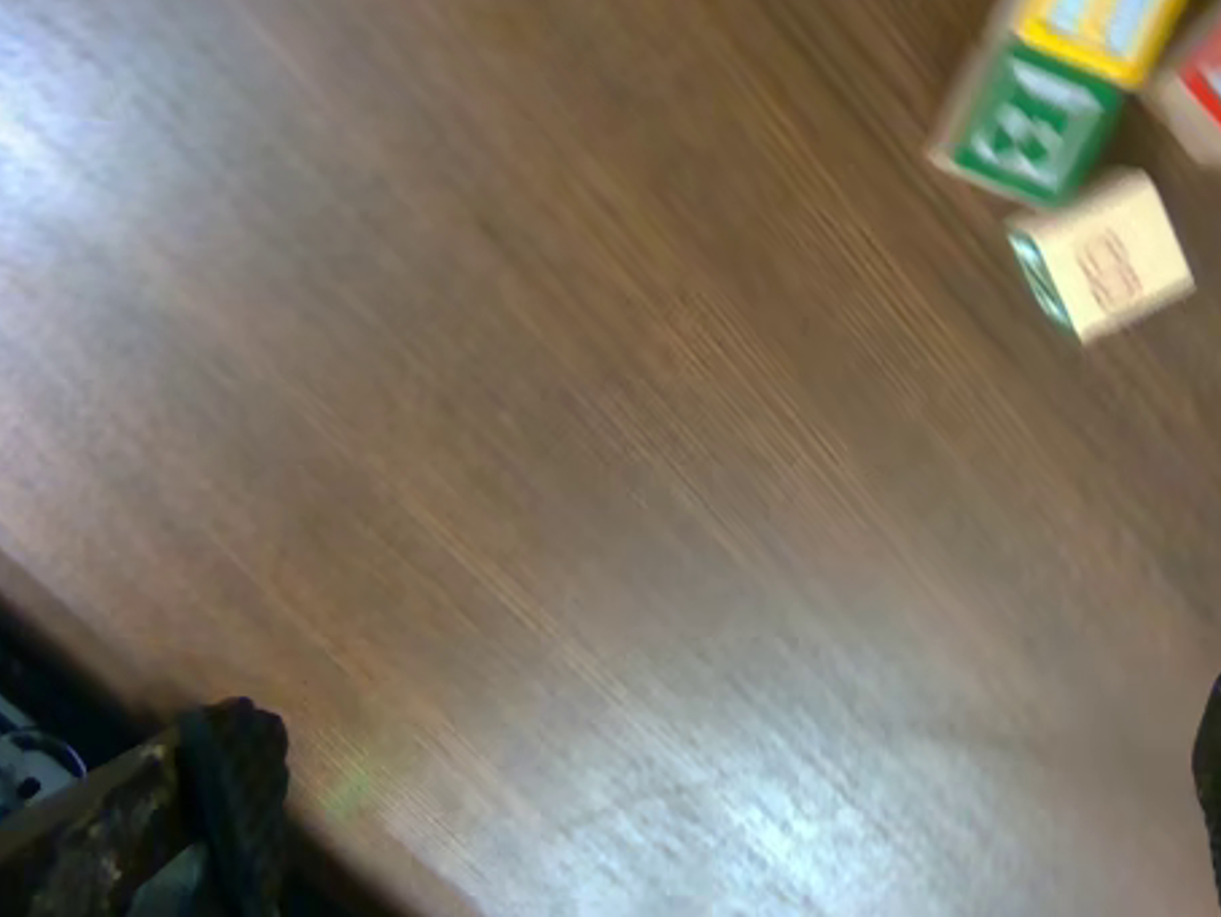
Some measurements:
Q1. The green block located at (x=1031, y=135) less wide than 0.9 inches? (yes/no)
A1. No.

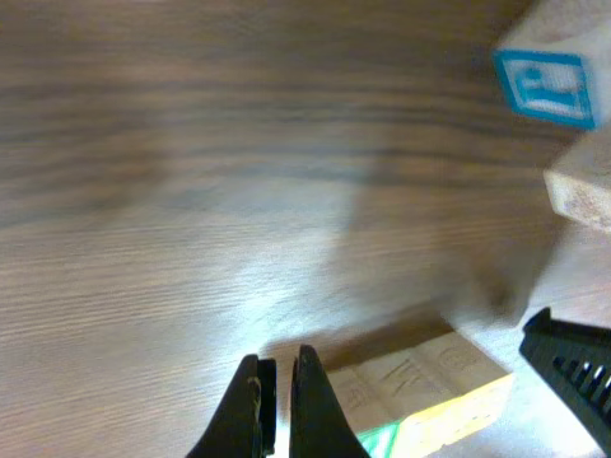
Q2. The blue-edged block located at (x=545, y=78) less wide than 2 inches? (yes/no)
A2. Yes.

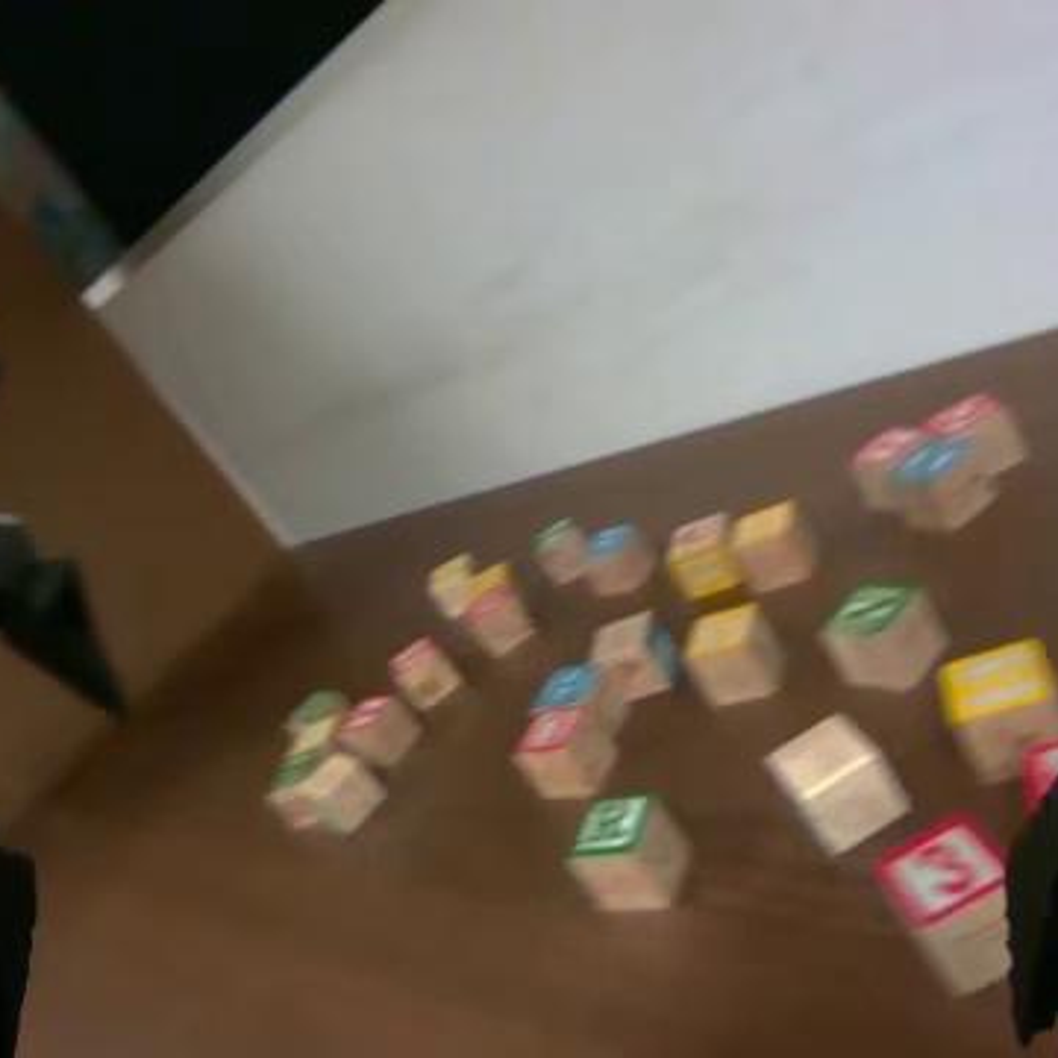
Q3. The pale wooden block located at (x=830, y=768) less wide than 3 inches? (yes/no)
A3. Yes.

